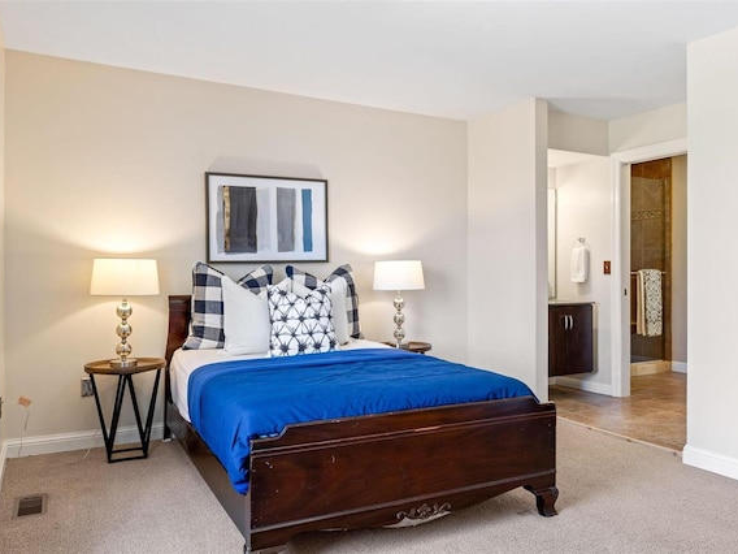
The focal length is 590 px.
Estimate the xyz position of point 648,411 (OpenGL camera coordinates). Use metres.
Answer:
(2.17, -1.04, -4.59)

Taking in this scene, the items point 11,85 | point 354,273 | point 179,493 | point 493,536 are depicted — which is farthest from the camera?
point 354,273

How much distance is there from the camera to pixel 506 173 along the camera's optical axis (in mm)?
4648

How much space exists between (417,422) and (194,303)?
189 centimetres

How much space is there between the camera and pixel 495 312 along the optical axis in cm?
475

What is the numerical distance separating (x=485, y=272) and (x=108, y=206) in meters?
2.88

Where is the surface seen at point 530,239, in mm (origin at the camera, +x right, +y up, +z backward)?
(1205, 276, -4399)

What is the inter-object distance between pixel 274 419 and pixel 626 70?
3208 millimetres

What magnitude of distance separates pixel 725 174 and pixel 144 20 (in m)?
3.17

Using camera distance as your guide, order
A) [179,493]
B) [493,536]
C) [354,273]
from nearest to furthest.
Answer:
1. [493,536]
2. [179,493]
3. [354,273]

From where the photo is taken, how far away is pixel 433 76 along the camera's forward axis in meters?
3.88

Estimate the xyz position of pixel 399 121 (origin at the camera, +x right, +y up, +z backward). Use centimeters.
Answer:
(24, 124, -471)

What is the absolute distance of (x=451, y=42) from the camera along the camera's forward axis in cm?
331

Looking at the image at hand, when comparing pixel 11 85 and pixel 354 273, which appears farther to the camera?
pixel 354 273

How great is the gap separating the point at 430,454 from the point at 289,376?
29.7 inches

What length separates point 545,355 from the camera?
4428 mm

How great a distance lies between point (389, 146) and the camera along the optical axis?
15.3 feet

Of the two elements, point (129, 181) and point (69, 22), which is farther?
point (129, 181)

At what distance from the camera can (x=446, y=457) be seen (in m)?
2.40

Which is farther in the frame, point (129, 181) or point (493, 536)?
point (129, 181)

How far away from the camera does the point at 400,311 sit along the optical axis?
443cm

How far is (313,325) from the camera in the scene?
11.2 feet

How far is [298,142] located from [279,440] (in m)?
2.69
